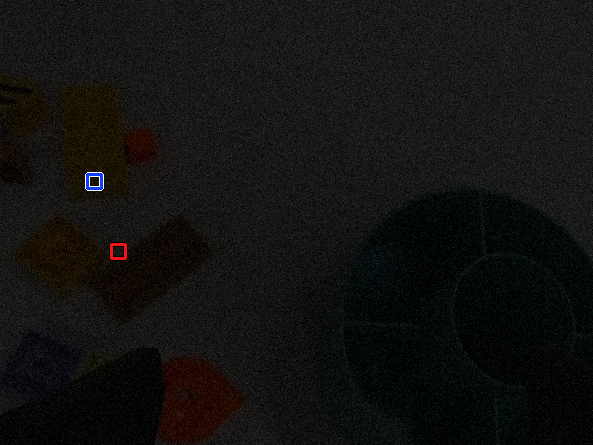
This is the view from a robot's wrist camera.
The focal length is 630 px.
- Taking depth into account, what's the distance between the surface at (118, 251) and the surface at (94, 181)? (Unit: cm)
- 4.1 centimetres
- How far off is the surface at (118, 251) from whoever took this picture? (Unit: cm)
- 37.0 centimetres
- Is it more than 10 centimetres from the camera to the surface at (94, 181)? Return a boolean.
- true
